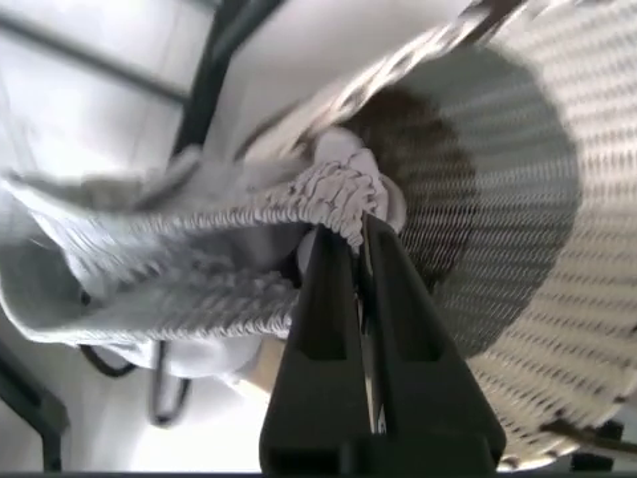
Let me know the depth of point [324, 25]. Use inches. 27.0 in
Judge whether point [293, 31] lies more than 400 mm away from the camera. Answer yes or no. Yes
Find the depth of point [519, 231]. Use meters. 0.582 m
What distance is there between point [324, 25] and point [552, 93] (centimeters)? 37.5 cm
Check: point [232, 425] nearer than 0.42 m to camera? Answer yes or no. No
